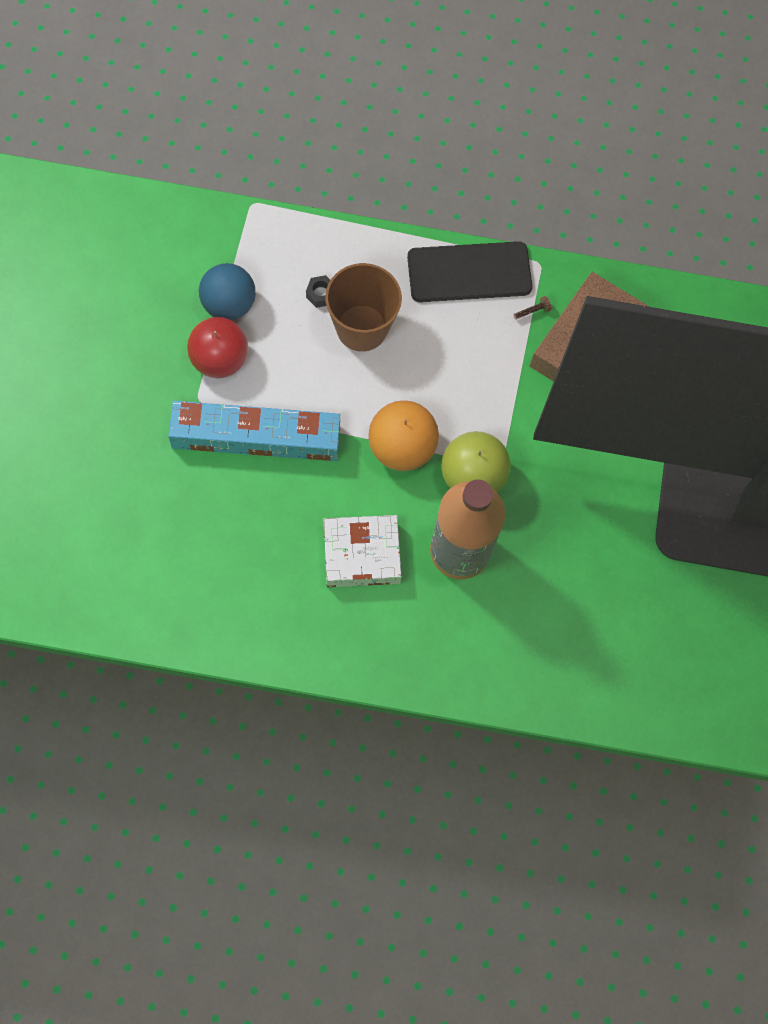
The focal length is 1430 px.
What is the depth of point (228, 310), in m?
1.659
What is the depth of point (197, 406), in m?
1.628
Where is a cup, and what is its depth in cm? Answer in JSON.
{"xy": [363, 305], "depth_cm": 171.4}
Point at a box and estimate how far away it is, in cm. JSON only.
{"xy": [254, 430], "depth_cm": 162.1}
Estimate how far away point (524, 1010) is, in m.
2.187
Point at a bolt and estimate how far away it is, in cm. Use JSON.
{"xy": [537, 307], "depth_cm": 171.4}
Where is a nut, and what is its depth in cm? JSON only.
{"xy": [313, 286], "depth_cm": 171.1}
